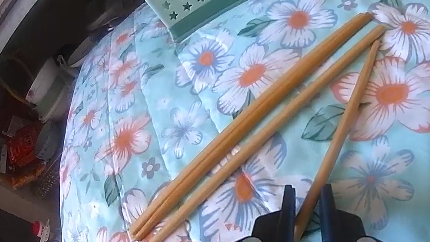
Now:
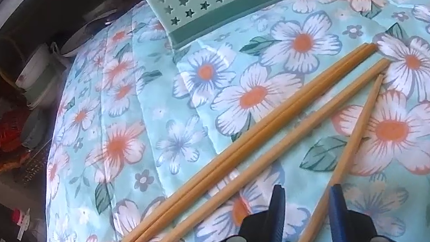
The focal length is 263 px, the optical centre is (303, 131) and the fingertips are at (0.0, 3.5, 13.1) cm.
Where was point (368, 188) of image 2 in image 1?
[371, 153]
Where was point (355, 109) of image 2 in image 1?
[353, 76]
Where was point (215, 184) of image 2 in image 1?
[217, 162]
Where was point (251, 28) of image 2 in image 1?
[247, 12]
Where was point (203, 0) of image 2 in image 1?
out of view
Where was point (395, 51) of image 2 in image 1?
[390, 19]
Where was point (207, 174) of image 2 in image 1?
[209, 153]
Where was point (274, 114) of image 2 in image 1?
[273, 89]
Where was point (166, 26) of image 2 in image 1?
[166, 22]
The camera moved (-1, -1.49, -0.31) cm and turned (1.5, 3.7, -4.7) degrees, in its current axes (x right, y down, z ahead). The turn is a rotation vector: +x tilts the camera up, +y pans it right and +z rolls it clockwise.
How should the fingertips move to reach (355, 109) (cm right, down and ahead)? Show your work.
In image 1: (353, 76)
Lens distortion: small
With the camera's turn undone = (353, 76) rotated by (-1.5, -3.7, 4.7) degrees = (339, 87)
Parallax in y = 87 - 109 = -22 px
Pixels from centre = 87 - 131 = -44 px
Depth = (focal length · move down - pixels from centre · move ahead) / parallax = (263 · (-1.49) - (-44) · (-0.31)) / (-22) = (-391.87 - 13.64) / (-22) = -405.51 / (-22) = 18.4 cm
Right of the camera = (x - centre x) · depth / focal length = (355 - 303) · 18.4 / 263 = 3.6 cm
Down from the camera = (y - centre y) · depth / focal length = (109 - 131) · 18.4 / 263 = -1.5 cm
Offset = (right, down, depth) - fingertips = (3.6, -1.5, 18.4) - (0.0, 3.5, 13.1) = (3.6, -5.0, 5.3) cm
Is that point where the fingertips would close? no
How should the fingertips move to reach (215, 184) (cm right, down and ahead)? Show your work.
In image 1: (217, 162)
Lens distortion: too large to triangulate
Depth by eye ≈ 15.8 cm
Right of the camera ≈ -5.6 cm
Down from the camera ≈ 3.3 cm
Offset = (right, down, depth) - fingertips = (-5.6, 3.3, 15.8) - (0.0, 3.5, 13.1) = (-5.6, -0.2, 2.7) cm
Is that point where the fingertips would close? no
